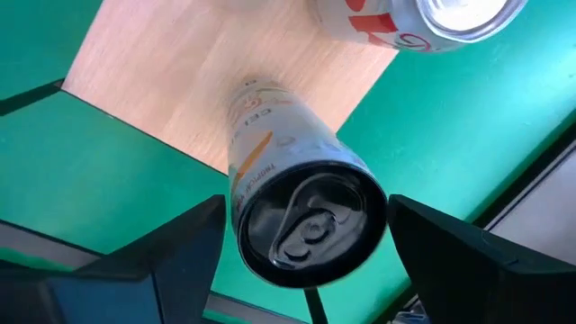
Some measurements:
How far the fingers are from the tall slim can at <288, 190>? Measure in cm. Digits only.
1.9
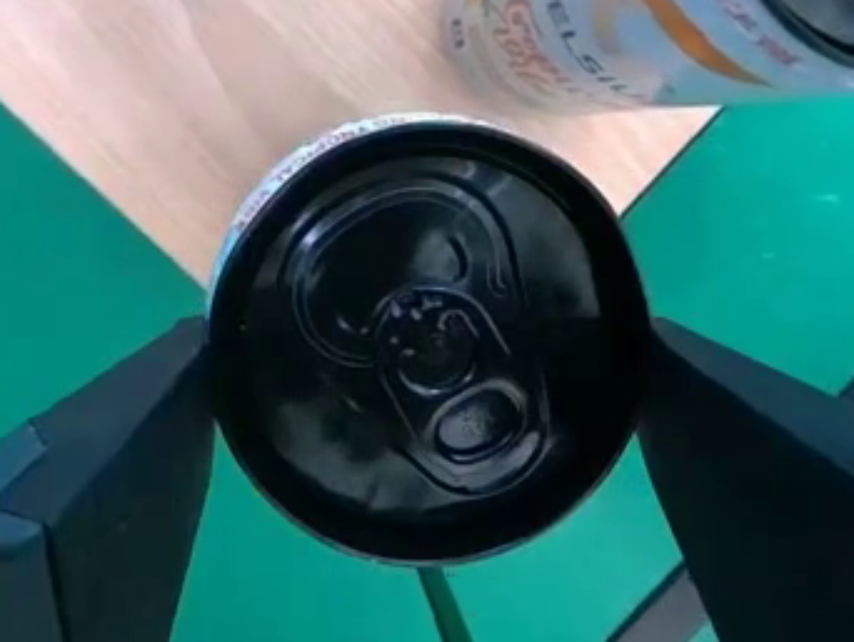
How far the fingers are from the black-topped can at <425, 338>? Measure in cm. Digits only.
1.0
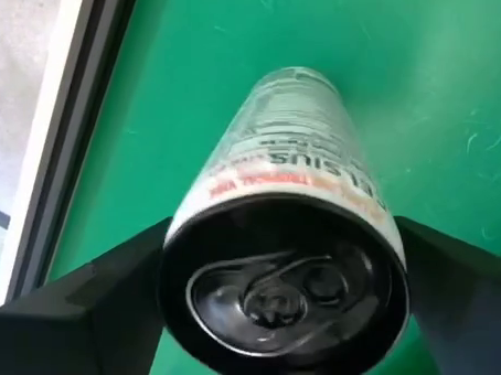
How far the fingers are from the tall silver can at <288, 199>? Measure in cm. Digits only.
4.1
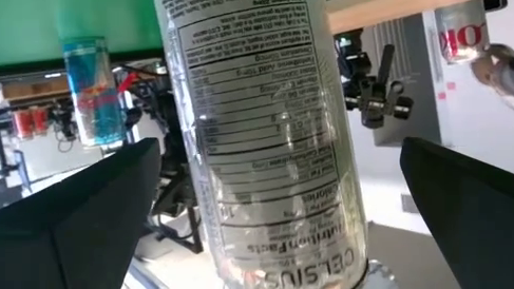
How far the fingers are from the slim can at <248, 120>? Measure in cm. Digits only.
2.1
